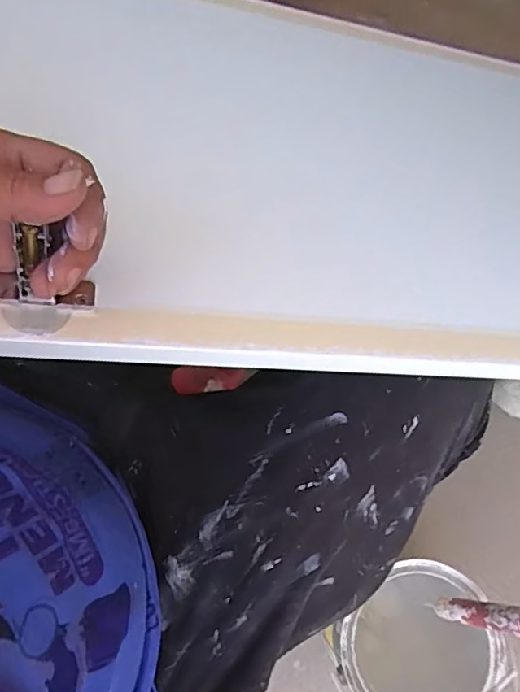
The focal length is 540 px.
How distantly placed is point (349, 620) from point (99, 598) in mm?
332

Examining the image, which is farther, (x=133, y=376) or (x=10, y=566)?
(x=133, y=376)

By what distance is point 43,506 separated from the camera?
0.29m

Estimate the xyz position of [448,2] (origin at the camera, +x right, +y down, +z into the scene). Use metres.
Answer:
(0.361, -0.652, 1.050)

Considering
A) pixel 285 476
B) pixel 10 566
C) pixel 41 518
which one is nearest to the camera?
pixel 10 566

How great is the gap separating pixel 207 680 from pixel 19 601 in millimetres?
170

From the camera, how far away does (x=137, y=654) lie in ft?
1.02

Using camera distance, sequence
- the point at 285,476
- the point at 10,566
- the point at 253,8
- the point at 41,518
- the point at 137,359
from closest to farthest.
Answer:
the point at 10,566 < the point at 41,518 < the point at 137,359 < the point at 285,476 < the point at 253,8

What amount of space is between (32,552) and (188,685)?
0.541 ft

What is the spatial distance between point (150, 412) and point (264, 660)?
0.19 metres

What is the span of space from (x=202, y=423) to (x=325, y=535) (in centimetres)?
12.1

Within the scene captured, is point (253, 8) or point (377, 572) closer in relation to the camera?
point (377, 572)

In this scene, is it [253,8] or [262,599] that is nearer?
[262,599]

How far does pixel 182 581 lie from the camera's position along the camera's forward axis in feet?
1.19

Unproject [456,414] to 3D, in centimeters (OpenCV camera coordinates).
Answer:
(15.0, 5.3, 40.1)

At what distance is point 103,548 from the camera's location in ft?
1.02

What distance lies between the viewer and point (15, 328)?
30.5 centimetres

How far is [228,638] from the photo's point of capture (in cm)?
35.5

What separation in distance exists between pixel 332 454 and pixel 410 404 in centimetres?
6.9

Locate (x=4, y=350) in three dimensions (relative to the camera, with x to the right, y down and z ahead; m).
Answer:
(-0.143, 0.003, 0.308)

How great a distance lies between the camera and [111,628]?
287 mm

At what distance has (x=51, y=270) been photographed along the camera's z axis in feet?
0.89

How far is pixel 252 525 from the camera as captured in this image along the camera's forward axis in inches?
14.46
